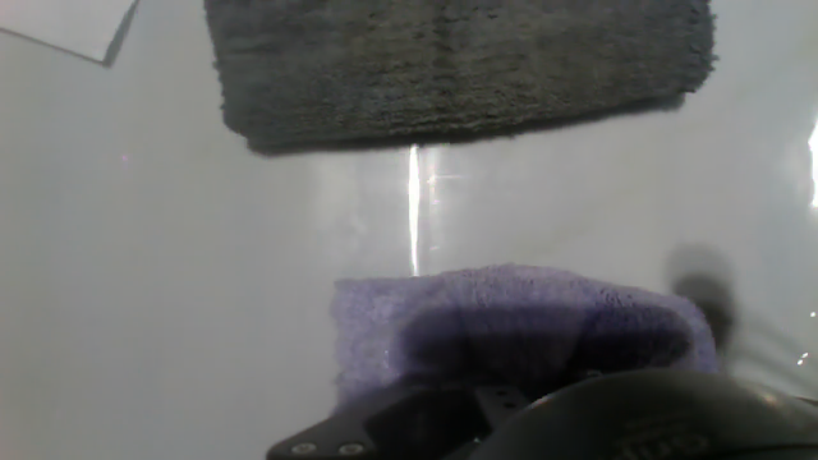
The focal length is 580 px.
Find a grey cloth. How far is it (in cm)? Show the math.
Location: (345, 69)
Edge pixels: (220, 74), (707, 74)
Apparent span = 707 - 220 = 487 px
True span ≈ 18.6 cm
Distance from the camera = focal length × true span / apparent span = 580 × 18.6 / 487 = 22.2 cm
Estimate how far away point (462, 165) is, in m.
0.254
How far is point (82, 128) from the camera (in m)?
0.256
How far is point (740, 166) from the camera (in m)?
0.253
